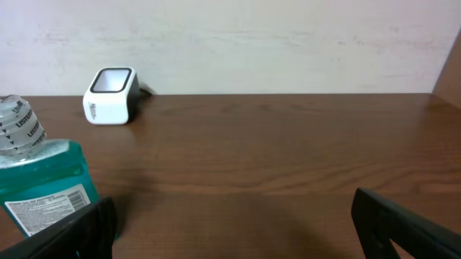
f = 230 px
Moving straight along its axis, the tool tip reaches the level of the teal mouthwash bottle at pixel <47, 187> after 3.0 inches.
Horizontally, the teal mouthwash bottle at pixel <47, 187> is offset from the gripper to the left.
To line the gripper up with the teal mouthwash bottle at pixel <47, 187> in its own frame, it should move 5.8 inches to the left and 2.0 inches down.
